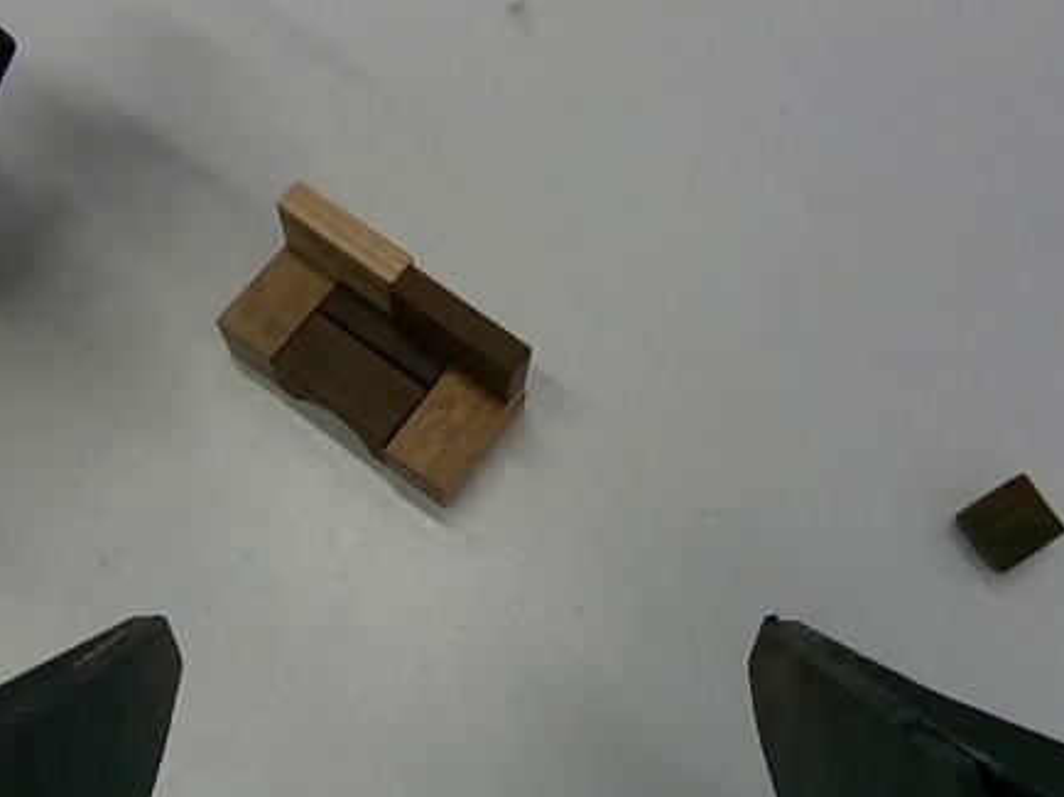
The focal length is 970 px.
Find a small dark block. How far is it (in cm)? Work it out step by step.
Pixel: (349, 310)
Edges: (328, 295), (440, 375)
Size in the image = √((440 - 328)² + (375 - 295)²) = 138 px
Physical size ≈ 5.8 cm
Distance from the camera = focal length · physical size / size in the image = 970 · 5.8 / 138 = 40.8 cm
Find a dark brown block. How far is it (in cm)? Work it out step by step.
Pixel: (1013, 521)
Edges: (989, 494), (1031, 555)
Size in the image = √((1031 - 989)² + (555 - 494)²) = 74 px
Physical size ≈ 2.9 cm
Distance from the camera = focal length · physical size / size in the image = 970 · 2.9 / 74 = 38.0 cm
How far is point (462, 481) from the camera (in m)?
0.399
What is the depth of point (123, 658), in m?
0.129
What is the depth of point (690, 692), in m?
0.388
